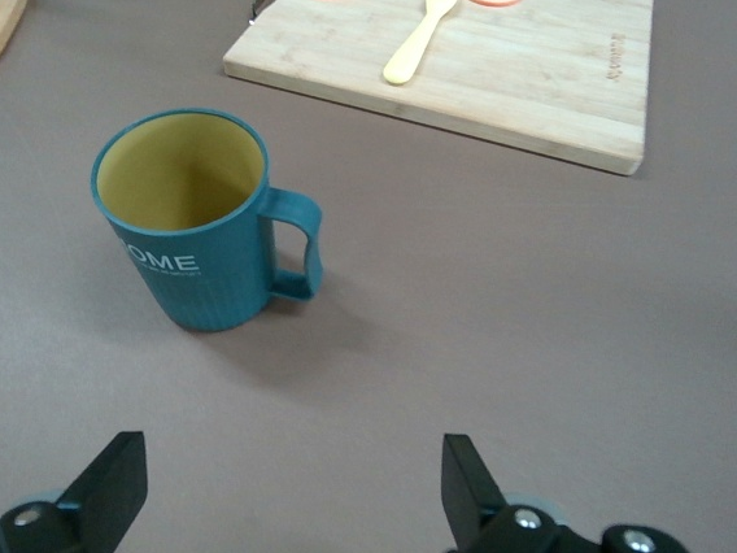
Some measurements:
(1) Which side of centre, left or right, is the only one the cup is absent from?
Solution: Right
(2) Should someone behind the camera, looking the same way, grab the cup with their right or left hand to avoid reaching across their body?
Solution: Left
